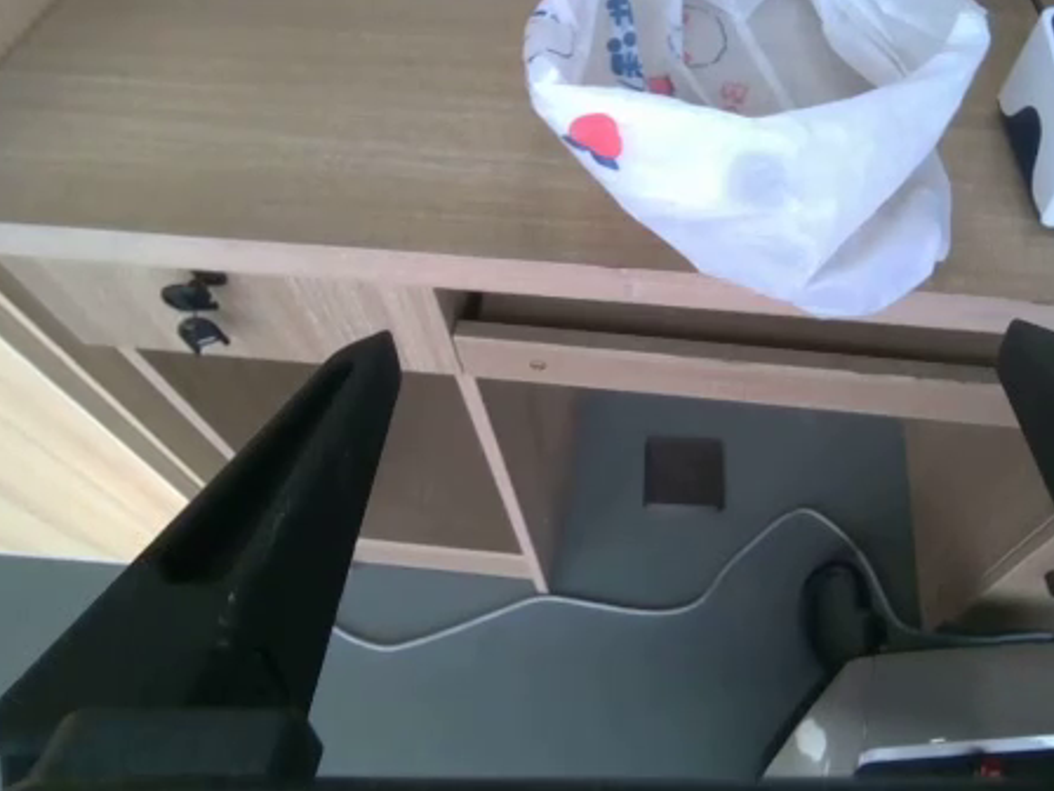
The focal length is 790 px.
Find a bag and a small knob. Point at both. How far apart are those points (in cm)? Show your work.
Bag: pixel (751, 74), depth ≈ 51.9 cm
Small knob: pixel (203, 335), depth ≈ 51.2 cm
Difference across the image ≈ 39.8 cm
Depth difference = 51.9 - 51.2 = 0.7 cm
Distance = √(difference across the image² + depth difference²) = √(39.8² + 0.7²) = 39.8 cm
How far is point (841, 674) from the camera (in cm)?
97.9
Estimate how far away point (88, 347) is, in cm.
61.7
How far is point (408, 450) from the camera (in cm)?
103.1
